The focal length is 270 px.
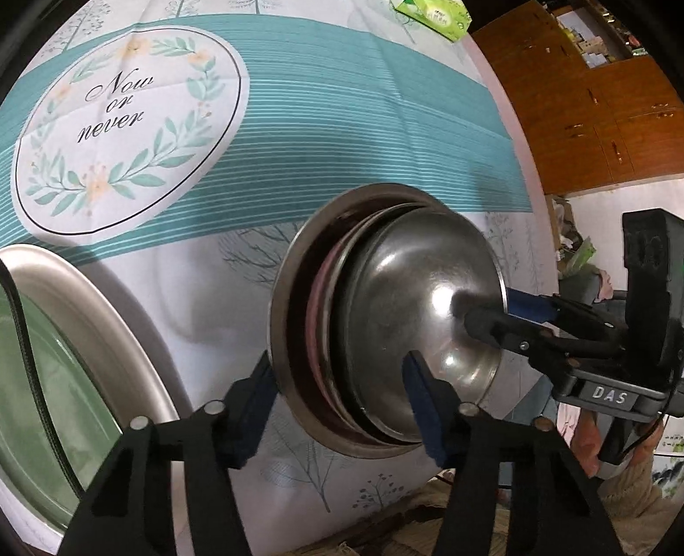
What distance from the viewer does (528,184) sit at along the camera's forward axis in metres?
0.333

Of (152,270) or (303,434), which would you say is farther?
(303,434)

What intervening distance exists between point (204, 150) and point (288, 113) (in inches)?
2.58

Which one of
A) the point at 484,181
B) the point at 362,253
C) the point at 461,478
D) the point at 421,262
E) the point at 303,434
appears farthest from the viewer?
the point at 484,181

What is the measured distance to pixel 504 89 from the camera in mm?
1179

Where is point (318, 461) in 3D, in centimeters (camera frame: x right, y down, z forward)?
(-1.6, 12.7, 15.4)

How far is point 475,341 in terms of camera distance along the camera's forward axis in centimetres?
14.0

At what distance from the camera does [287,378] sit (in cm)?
10.2

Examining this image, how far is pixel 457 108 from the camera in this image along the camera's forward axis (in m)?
0.259

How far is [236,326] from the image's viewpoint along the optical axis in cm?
13.9

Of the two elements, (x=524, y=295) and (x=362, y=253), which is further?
(x=524, y=295)

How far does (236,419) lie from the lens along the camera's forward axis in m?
0.070

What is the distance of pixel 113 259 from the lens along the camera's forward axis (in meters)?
0.108

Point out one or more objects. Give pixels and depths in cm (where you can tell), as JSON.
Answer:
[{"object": "round wreath emblem", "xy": [127, 123]}, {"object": "desk", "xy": [341, 123], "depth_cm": 18.1}, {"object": "cloth stand brown wooden cabinets", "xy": [603, 115]}]

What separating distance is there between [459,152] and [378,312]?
225 mm

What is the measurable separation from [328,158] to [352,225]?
3.27 inches

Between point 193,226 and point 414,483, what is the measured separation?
27.5 centimetres

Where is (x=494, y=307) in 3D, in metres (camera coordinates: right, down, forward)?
(0.091, 0.017, 0.140)
